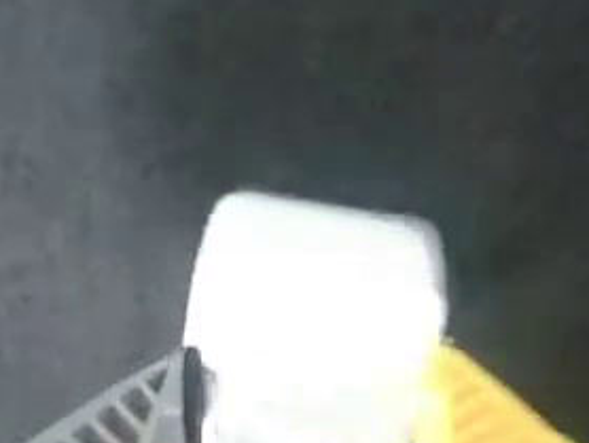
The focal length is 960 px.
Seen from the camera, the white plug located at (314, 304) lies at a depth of 10.7 centimeters.
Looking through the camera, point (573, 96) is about 11.7 centimeters away.
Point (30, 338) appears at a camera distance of 13.1 centimeters.
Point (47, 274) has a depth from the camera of 12.6 centimeters.
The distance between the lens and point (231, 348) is 11.0 centimeters.
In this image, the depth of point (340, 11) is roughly 11.0 centimeters.
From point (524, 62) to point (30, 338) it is 7.4 centimeters.
